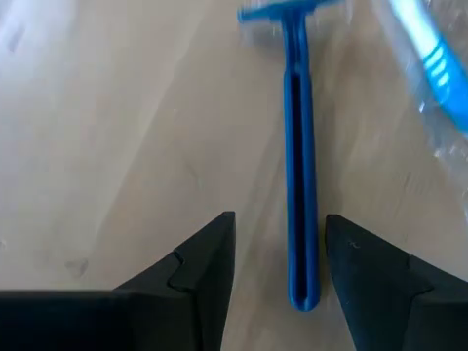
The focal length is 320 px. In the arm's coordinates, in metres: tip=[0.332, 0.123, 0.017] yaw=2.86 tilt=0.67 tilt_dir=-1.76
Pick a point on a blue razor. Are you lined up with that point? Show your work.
Blue razor: pixel (295, 167)
Where the gripper would land if lowered vertically: (282, 232)
Gap right in the picture ~ 0.005 m
Gap up in the picture ~ 0.022 m
Picture right, in the arm's axes = (cos(yaw), sin(yaw)) = (cos(2.86), sin(2.86)) = (-0.961, 0.278)
Picture up, in the arm's axes = (-sin(yaw), cos(yaw)) = (-0.278, -0.961)
Move = gap right * picture right + gap up * picture up = 0.005 * (-0.961, 0.278) + 0.022 * (-0.278, -0.961) = (-0.011, -0.020) m
Target = tip + move = (0.332, 0.123) + (-0.011, -0.020) = (0.321, 0.103) m
Length of the move = sqrt((-0.011)**2 + (-0.020)**2) = 0.023 m
Lined up (within 0.02 m)? 0.023 >= 0.02, so no
